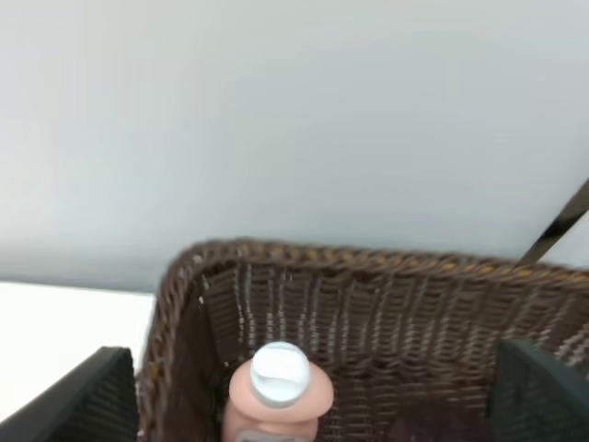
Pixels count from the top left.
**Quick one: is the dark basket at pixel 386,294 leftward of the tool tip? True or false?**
False.

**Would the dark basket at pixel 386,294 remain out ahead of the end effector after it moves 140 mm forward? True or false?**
True.

